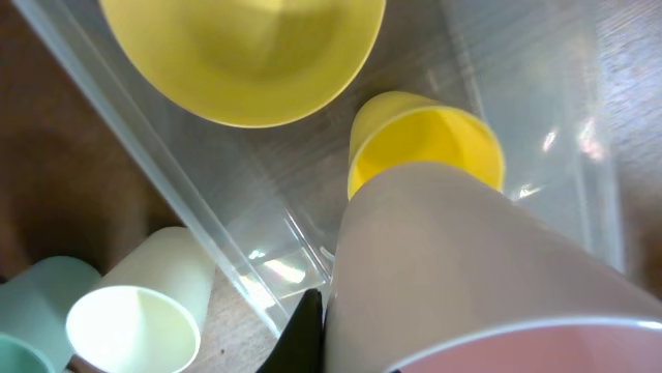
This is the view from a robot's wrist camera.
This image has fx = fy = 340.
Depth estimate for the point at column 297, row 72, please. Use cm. Roughly 18.8 cm
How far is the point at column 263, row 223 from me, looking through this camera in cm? Roughly 26.7 cm
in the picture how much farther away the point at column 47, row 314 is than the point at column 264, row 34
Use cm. Roughly 3.3 cm
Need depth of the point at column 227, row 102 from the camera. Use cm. Roughly 17.3 cm
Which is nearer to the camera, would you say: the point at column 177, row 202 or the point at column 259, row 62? The point at column 259, row 62
